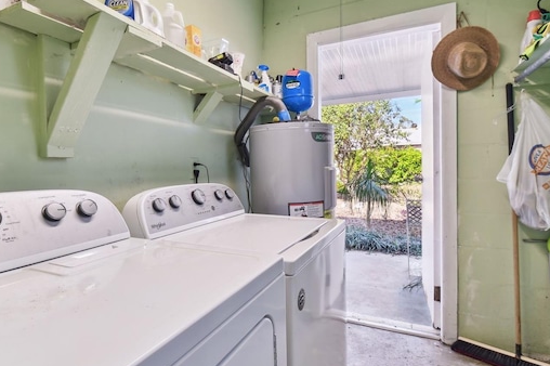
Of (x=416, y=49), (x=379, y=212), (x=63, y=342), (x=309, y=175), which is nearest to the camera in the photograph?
(x=63, y=342)

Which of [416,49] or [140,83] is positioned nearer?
[140,83]

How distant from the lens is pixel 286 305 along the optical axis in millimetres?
820

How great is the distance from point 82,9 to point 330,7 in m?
2.00

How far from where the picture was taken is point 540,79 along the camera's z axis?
1.88 m

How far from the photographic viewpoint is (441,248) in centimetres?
215

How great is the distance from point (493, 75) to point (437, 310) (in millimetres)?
1611

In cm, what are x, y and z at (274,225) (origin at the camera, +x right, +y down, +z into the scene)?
(-1, 17, 127)

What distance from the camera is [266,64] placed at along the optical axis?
2.51 meters

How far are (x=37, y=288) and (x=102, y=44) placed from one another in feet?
2.33

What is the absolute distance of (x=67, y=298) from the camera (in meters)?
0.53

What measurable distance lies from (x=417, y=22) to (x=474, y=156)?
98cm

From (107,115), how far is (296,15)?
6.14 feet

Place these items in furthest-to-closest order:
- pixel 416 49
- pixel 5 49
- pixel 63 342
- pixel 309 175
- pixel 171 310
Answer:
pixel 416 49, pixel 309 175, pixel 5 49, pixel 171 310, pixel 63 342

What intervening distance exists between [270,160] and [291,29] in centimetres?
133

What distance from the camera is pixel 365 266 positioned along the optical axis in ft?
14.2

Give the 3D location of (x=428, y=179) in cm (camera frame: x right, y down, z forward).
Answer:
(120, -4, 250)

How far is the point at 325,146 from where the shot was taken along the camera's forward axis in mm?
1767

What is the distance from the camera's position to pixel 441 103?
2.08 m

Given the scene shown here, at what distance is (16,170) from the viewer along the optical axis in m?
0.87

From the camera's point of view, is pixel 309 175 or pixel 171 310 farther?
pixel 309 175

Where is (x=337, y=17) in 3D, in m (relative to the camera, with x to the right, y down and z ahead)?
(0.47, -1.27, 2.30)

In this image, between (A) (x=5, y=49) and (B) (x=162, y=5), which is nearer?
(A) (x=5, y=49)
